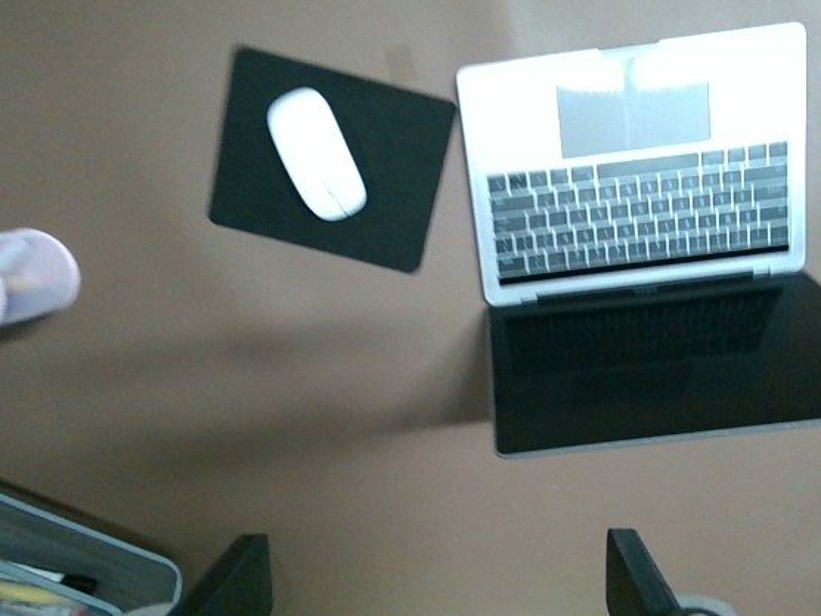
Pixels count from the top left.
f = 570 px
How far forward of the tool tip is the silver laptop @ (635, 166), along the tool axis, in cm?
Approx. 36.7cm
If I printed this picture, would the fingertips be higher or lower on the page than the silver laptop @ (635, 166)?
Lower
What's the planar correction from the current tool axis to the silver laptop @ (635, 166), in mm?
Right by 152mm, then up by 177mm
